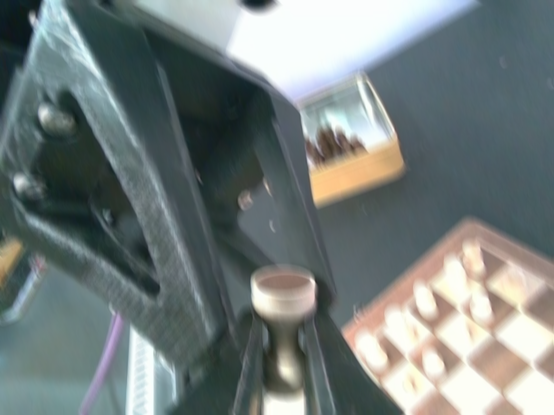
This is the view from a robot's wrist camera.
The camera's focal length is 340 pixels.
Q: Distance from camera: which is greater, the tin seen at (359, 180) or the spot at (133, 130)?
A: The tin seen at (359, 180)
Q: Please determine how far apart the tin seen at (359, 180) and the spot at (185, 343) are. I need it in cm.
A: 40.5 cm
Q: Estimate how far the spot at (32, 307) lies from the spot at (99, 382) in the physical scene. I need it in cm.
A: 29.6 cm
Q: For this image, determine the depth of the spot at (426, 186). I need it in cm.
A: 41.3 cm
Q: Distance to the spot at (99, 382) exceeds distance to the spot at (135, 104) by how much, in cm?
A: 37.0 cm
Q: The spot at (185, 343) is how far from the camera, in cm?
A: 6.8 cm
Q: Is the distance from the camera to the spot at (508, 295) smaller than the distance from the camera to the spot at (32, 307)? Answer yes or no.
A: Yes
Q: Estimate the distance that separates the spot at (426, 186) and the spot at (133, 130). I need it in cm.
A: 40.7 cm
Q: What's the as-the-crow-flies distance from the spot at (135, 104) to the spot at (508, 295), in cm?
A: 31.7 cm
